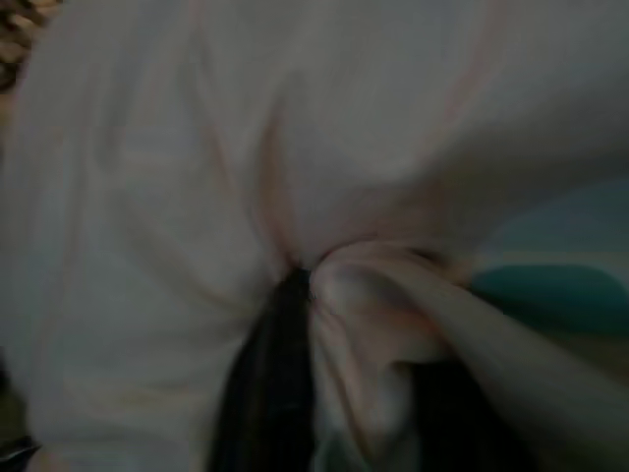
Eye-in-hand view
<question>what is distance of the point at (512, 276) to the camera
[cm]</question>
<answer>about 7.1 cm</answer>
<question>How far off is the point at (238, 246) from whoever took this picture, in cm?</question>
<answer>about 9.8 cm</answer>
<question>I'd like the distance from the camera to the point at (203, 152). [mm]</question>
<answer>about 100 mm</answer>
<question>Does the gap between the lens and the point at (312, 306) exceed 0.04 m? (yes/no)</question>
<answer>yes</answer>
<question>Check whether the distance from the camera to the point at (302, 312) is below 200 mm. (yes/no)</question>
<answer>yes</answer>
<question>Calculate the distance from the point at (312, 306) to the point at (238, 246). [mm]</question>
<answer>about 28 mm</answer>
